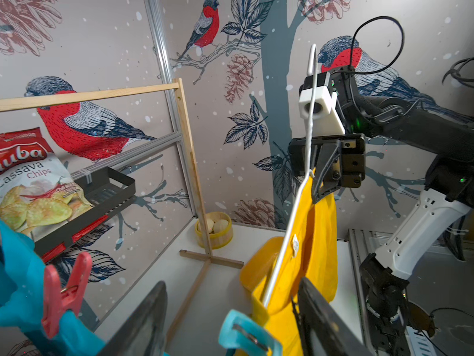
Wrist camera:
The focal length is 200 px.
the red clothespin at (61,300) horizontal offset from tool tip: Left 10.6 centimeters
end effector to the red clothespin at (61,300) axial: 1.7 centimeters
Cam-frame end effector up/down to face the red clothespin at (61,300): Down
